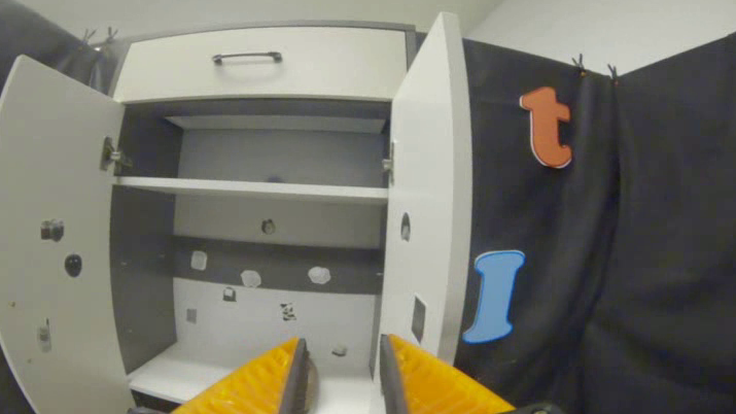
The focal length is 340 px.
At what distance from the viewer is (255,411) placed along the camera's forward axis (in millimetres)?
83

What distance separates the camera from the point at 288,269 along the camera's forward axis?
0.76 meters

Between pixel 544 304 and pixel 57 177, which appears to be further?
pixel 544 304

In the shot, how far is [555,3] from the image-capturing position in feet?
4.48

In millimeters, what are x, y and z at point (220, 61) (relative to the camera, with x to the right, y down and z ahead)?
(-239, -275, 460)

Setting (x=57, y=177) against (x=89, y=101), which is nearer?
(x=57, y=177)

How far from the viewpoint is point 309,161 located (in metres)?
0.75

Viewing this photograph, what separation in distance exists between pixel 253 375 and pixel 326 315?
68.6cm

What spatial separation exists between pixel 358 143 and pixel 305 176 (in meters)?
0.15

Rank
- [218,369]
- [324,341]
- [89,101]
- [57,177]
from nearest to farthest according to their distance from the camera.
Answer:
[57,177] → [89,101] → [218,369] → [324,341]

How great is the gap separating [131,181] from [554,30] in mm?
2056

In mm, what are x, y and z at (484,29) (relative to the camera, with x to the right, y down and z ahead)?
(961, -1582, 2173)

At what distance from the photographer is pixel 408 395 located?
0.10 m

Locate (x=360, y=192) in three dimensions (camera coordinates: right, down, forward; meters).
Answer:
(-0.010, -0.025, 0.483)

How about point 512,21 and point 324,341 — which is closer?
point 324,341

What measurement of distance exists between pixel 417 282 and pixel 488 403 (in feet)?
0.71

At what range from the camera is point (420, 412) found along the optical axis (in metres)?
0.09

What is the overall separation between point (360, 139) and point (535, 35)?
5.437 feet

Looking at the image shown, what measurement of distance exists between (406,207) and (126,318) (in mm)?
586

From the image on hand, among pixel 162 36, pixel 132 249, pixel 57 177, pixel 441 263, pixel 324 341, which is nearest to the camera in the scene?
pixel 441 263

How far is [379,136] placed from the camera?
2.501ft

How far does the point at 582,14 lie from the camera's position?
117.3 cm

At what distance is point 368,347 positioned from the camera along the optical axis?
753 millimetres
